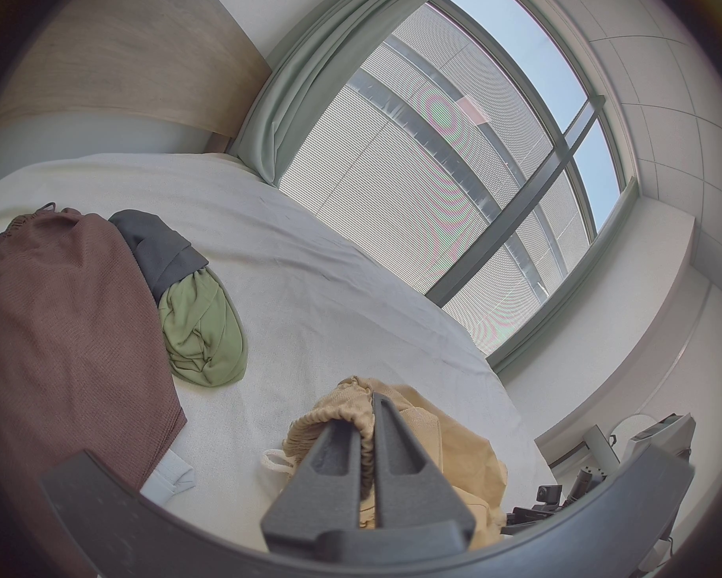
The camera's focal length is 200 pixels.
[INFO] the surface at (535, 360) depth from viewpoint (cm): 146
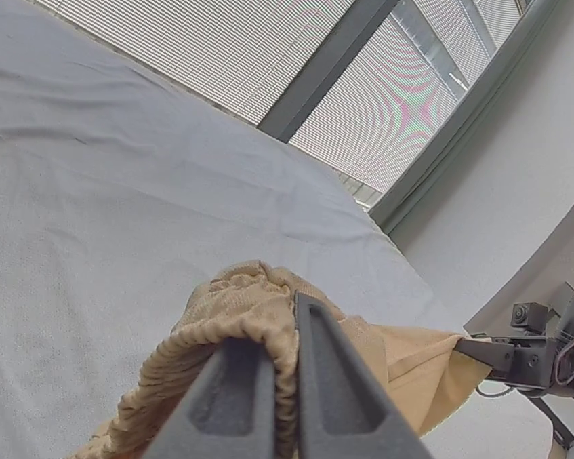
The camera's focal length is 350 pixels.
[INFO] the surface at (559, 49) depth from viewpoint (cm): 166
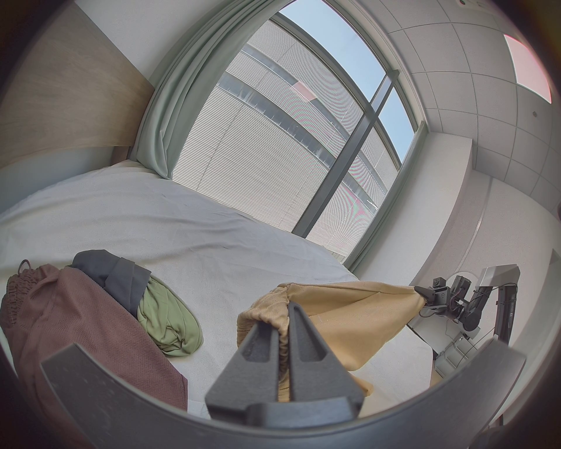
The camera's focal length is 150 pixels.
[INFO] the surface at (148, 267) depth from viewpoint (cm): 27
